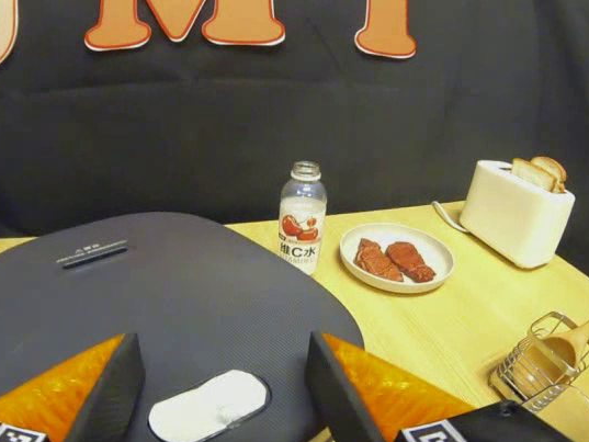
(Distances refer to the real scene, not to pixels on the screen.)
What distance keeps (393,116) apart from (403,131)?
47 mm

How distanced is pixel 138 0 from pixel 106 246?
1.695ft

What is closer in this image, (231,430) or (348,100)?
(231,430)

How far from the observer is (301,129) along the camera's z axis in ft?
2.20

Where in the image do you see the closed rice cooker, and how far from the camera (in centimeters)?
(150, 323), 17.0 centimeters

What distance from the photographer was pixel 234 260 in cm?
23.3

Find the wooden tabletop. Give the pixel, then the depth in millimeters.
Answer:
(459, 323), 447 millimeters

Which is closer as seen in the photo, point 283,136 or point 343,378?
point 343,378

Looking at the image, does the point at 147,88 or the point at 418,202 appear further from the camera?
the point at 418,202

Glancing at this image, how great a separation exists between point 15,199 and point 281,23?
684 mm

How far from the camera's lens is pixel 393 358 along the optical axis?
1.267 feet

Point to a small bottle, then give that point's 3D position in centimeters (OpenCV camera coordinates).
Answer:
[302,218], at (1.0, -0.3, 45.7)

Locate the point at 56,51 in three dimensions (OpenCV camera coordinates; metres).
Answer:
(-0.405, -0.349, 0.447)

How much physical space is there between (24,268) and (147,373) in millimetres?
135

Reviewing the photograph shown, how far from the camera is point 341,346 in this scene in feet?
0.47

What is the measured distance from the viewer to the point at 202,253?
0.773 feet

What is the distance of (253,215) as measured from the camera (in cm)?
74.2

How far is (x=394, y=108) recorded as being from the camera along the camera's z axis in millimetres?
709

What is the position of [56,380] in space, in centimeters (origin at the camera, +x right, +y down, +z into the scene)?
(-8.1, 6.8, 9.2)

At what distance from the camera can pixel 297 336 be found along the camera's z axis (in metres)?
0.18

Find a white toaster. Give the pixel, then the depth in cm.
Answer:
(514, 215), 56.8 cm

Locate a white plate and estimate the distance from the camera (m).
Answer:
[397,259], 0.579 m
